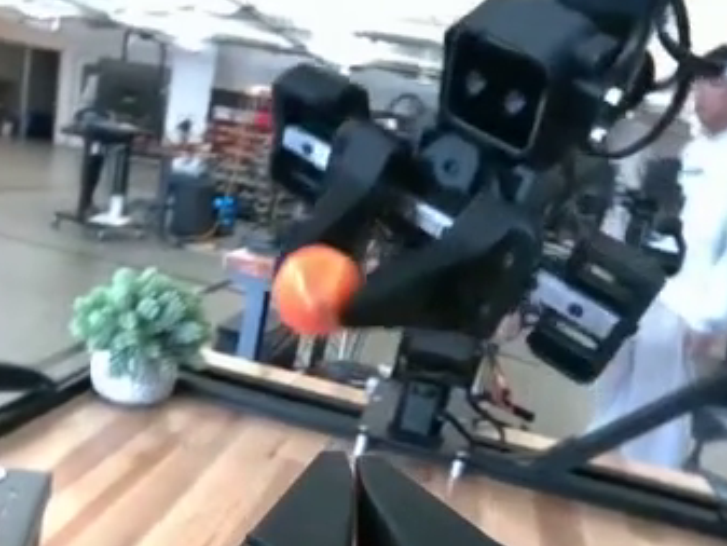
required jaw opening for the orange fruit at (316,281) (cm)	3
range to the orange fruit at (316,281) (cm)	24
